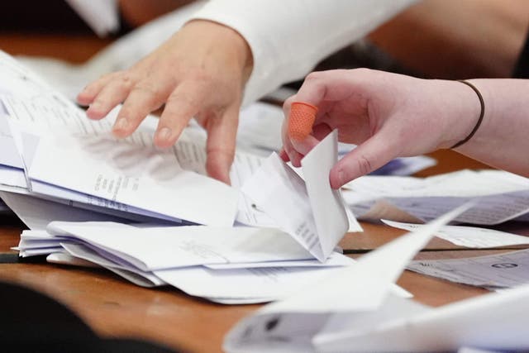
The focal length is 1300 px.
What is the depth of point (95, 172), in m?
0.962
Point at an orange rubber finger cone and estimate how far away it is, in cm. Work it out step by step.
Pixel: (301, 120)
Edges: (296, 140), (305, 103)
Apparent span = sqrt((305 - 296)**2 + (140 - 103)**2) = 38 px
True span ~ 2.6 cm
Distance = focal length * true span / apparent span = 1300 * 2.6 / 38 = 88.9 cm
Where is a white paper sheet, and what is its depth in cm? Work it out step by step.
Pixel: (184, 245)
Edges: (48, 230), (308, 255)
Apparent span = sqrt((308 - 48)**2 + (255 - 230)**2) = 261 px
True span ~ 17.5 cm
Distance = focal length * true span / apparent span = 1300 * 17.5 / 261 = 87.2 cm
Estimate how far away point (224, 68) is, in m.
1.121
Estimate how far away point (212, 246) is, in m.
0.873
